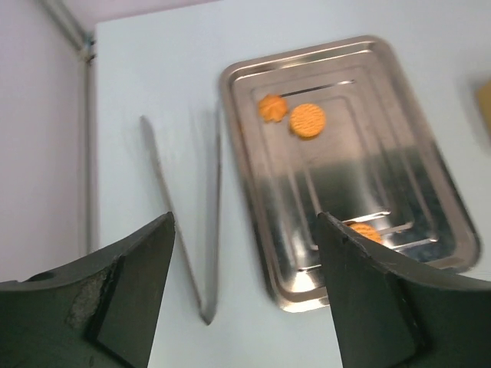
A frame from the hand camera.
Operator: Sweeping sideways from the photo's centre, which direction gets you to the tray near x=374, y=170 before you hit the edge, right or left? Format: JSON
Robot: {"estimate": "right"}
Operator: Which half of the frame is the worse place to drop a tool that must not touch the part of the tray near x=374, y=170, right or left? Format: JSON
Robot: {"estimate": "right"}
